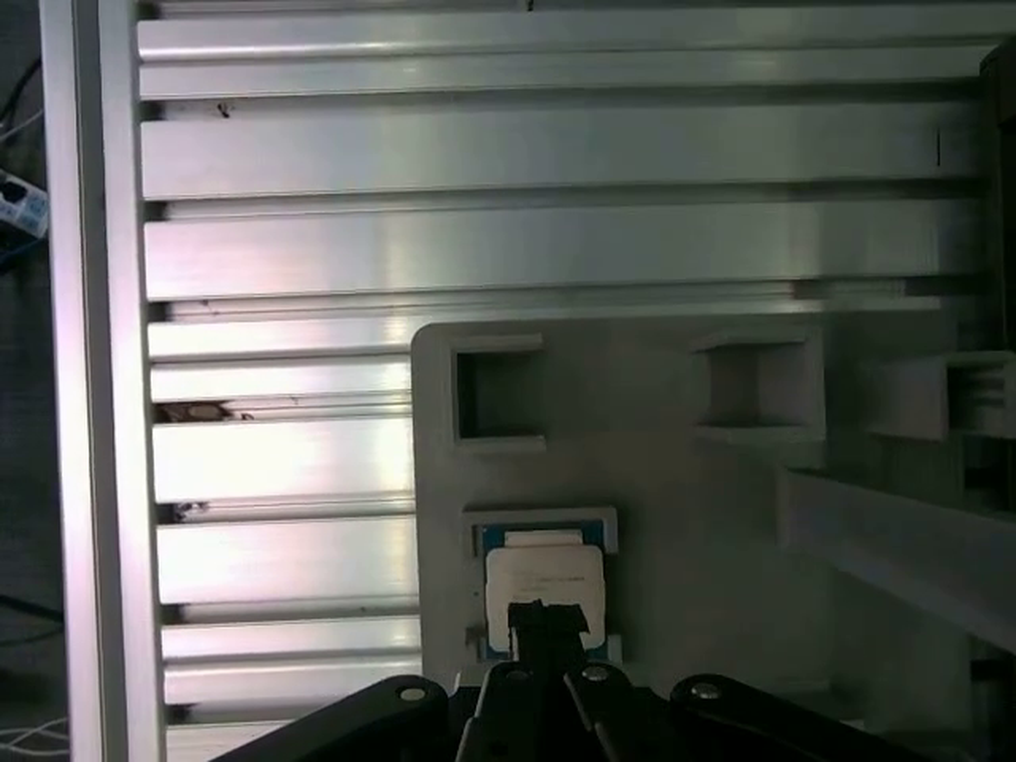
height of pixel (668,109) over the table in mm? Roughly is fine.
0

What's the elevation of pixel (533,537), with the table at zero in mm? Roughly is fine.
20

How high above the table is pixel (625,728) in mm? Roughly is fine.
153

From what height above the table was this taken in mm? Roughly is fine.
249

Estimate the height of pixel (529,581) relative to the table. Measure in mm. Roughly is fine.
22

